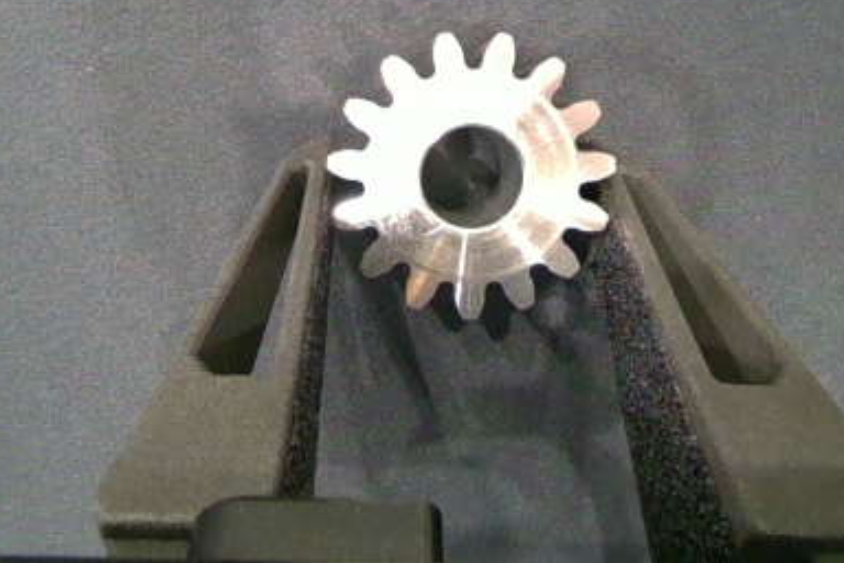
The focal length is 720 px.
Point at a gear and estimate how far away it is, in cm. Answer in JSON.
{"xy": [453, 223], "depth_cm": 11.1}
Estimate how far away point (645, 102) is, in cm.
13.1
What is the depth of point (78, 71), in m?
0.126
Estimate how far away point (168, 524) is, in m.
0.064
